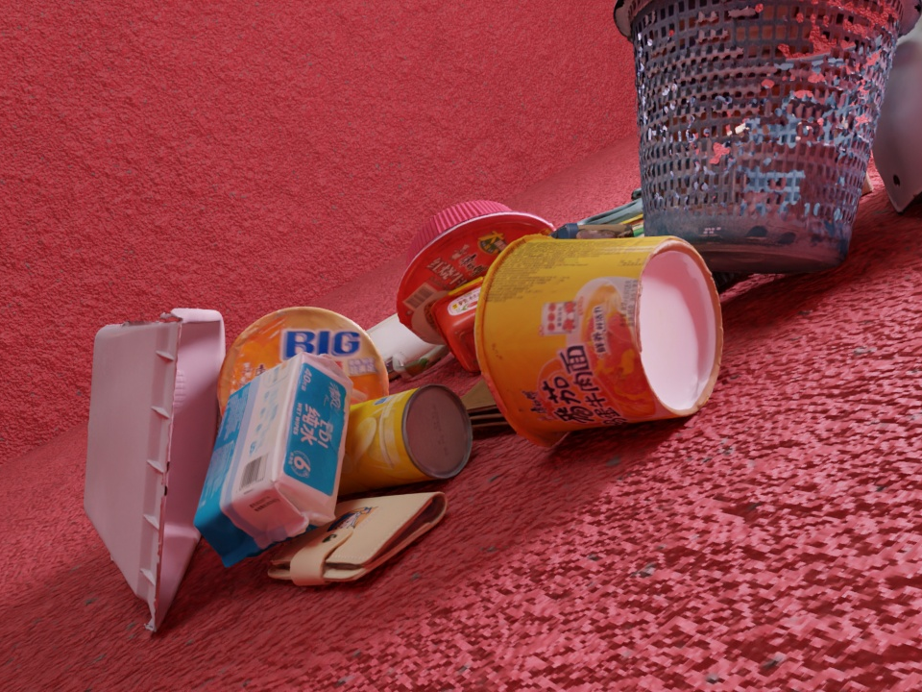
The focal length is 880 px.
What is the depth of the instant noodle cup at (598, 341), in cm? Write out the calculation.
Endpoints: (474, 340), (724, 340)
True size: about 15.9 cm
Apparent size = 724 - 474 = 250 px
Depth = focal length * true size / apparent size = 880 * 15.9 / 250 = 56.0 cm
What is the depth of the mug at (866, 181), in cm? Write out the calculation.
Endpoints: (737, 126), (869, 193)
True size: about 14.8 cm
Apparent size = sqrt((869 - 737)^2 + (193 - 126)^2) = 148 px
Depth = focal length * true size / apparent size = 880 * 14.8 / 148 = 88.0 cm
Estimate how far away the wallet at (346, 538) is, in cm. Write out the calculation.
Endpoints: (297, 585), (438, 492)
True size: about 11.1 cm
Apparent size = sqrt((438 - 297)^2 + (585 - 492)^2) = 169 px
Depth = focal length * true size / apparent size = 880 * 11.1 / 169 = 57.8 cm
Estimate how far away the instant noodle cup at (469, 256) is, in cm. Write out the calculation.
Endpoints: (532, 213), (415, 335)
True size: about 18.2 cm
Apparent size = sqrt((532 - 415)^2 + (335 - 213)^2) = 169 px
Depth = focal length * true size / apparent size = 880 * 18.2 / 169 = 94.8 cm
